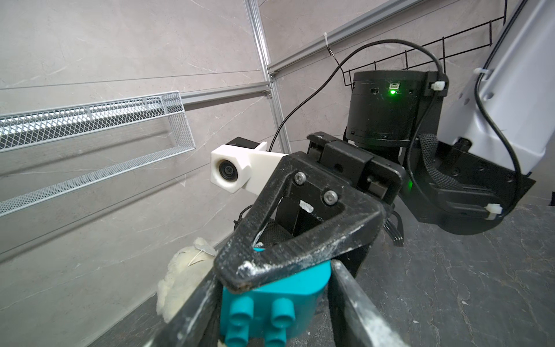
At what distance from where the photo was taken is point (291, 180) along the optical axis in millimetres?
117

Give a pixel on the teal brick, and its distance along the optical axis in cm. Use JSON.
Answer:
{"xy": [270, 300], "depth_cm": 7.3}

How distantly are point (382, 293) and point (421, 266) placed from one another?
98 mm

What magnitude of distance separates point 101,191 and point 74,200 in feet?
0.150

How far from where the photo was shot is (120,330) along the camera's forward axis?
40.3 centimetres

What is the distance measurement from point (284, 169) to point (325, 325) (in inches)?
12.33

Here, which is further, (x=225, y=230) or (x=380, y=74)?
(x=225, y=230)

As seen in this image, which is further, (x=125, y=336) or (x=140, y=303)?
(x=140, y=303)

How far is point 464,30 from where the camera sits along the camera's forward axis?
0.435 metres

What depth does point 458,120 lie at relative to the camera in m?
0.161

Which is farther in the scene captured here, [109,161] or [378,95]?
[109,161]

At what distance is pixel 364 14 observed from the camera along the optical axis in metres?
0.520

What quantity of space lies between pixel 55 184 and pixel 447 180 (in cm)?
60.5

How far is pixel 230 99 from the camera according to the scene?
0.707 metres

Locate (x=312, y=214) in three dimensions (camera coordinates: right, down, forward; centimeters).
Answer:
(2.0, 2.5, 10.8)

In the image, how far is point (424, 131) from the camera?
6.43 inches

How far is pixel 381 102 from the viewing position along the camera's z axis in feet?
0.507

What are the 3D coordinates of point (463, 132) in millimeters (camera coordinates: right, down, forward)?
(150, -25, 156)
